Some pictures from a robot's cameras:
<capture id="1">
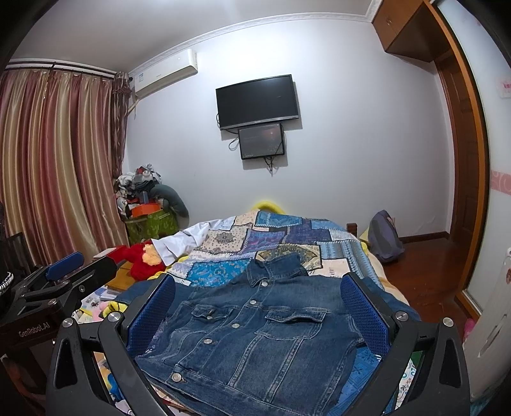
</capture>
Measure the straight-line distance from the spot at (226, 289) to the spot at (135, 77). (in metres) That's roughly 2.71 metres.
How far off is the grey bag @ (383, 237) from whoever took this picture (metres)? Depth: 1.47 metres.
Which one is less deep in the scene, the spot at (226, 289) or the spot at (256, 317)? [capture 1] It looks like the spot at (256, 317) is nearer.
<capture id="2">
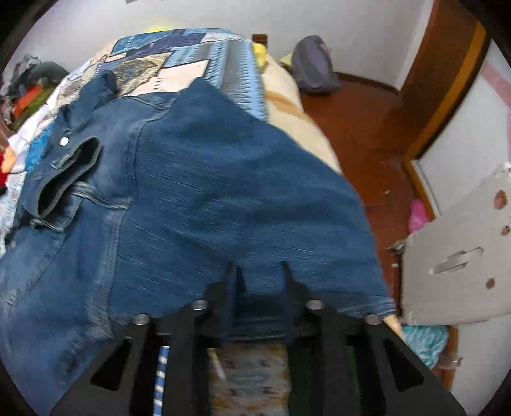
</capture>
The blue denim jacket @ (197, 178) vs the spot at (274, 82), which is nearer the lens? The blue denim jacket @ (197, 178), by the look of it.
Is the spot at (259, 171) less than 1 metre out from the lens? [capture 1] No
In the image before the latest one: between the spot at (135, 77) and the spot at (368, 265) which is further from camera It's the spot at (135, 77).
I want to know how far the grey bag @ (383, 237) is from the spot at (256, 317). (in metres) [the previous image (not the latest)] Approximately 1.53 metres.
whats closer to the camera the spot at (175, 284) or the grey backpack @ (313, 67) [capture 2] The spot at (175, 284) is closer to the camera.
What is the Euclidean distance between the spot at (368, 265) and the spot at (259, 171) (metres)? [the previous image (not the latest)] Roughly 1.43 metres.
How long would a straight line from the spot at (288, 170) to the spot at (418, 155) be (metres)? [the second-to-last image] Just about 1.41 metres.
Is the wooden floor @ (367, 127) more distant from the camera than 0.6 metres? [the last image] Yes
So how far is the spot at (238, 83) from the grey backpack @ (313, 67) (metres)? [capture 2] About 1.22 metres, straight-line.
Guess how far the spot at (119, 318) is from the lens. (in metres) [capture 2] The depth is 0.09 metres.
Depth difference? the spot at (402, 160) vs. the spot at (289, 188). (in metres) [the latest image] Around 0.73 metres, I think.
